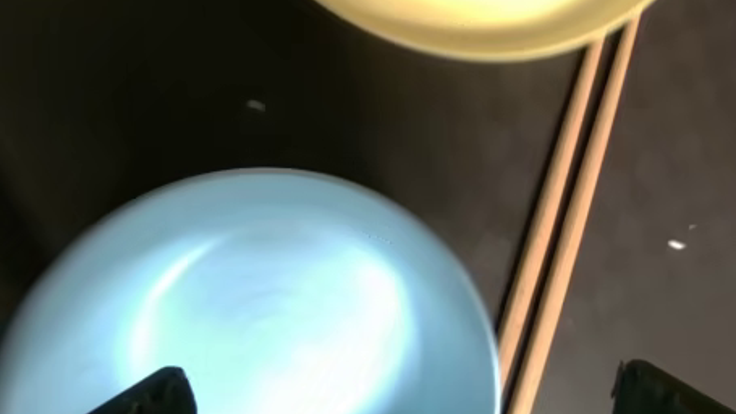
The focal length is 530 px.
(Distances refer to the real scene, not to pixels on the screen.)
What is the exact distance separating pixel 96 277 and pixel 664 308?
0.639 feet

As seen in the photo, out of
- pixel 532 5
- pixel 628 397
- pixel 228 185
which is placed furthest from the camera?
pixel 532 5

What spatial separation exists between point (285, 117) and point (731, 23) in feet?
0.58

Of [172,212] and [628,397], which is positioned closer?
[628,397]

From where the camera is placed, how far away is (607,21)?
0.17 metres

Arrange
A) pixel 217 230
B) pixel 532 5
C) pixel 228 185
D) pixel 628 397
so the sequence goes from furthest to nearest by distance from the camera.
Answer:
pixel 532 5
pixel 217 230
pixel 228 185
pixel 628 397

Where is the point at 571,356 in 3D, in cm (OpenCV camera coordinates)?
(7.7, 5.6, 19.2)

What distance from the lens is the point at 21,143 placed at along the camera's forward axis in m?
0.17

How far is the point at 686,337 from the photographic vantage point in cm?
19.8

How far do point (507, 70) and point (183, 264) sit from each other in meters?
0.13

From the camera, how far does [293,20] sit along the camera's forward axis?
0.576 feet

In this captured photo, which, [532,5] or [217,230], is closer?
[217,230]

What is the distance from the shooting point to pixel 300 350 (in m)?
0.18

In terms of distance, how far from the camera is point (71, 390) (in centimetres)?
14.5

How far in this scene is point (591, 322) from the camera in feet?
0.63

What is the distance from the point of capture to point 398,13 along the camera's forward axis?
17.7cm

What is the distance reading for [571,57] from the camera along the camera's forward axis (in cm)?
18.9

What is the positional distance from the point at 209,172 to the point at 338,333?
0.07 m

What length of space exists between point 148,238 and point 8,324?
0.183 ft

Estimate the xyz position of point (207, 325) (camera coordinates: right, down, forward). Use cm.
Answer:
(-5.1, 3.8, 17.3)

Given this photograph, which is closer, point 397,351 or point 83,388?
point 83,388

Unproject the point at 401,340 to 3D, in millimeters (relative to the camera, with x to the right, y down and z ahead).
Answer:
(12, 45, 177)

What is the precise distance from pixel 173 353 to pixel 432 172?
4.08 inches
